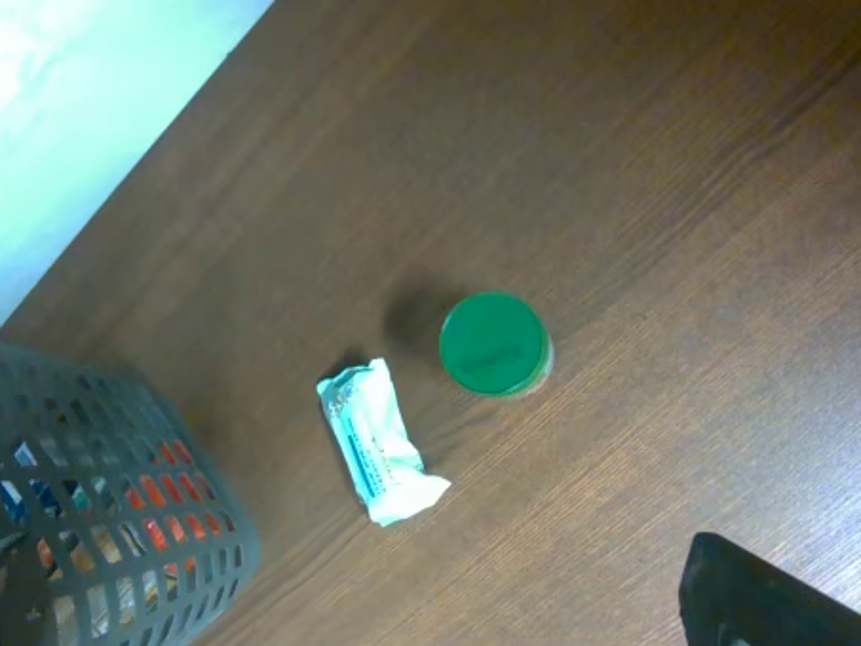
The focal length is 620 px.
To center on the green-lidded jar, the arm must translate right.
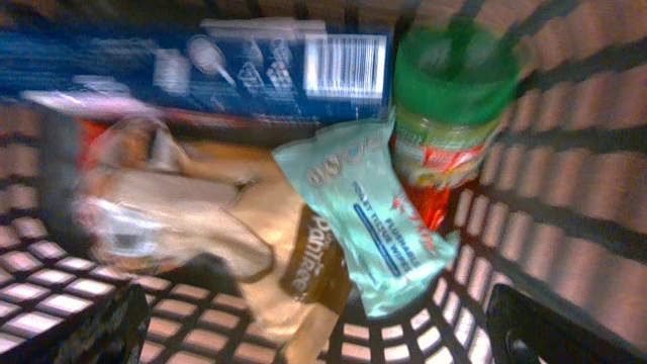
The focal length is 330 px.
To center on the packet at (178, 205), the arm must translate left.
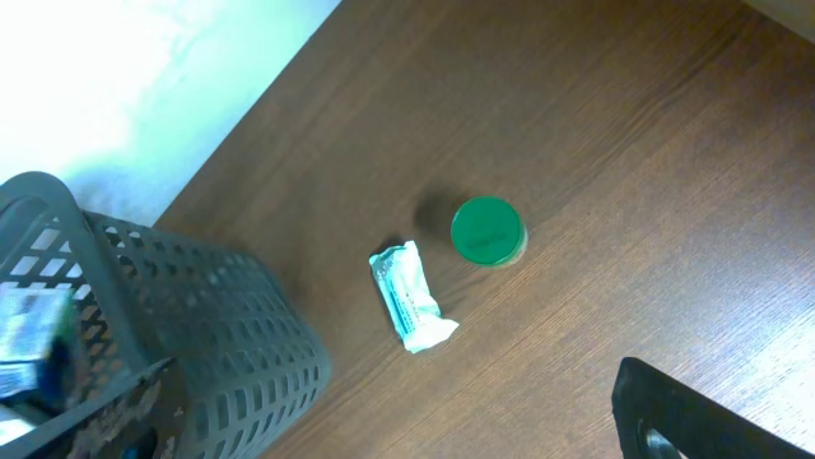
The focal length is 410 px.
To center on the green-lidded jar, the arm must translate right.
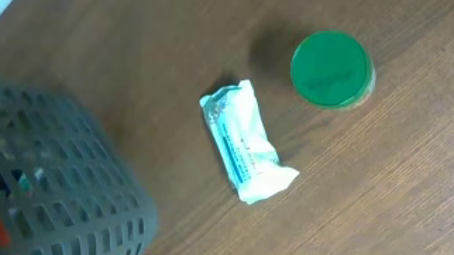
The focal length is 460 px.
To center on the green-lidded jar, the arm must translate right.
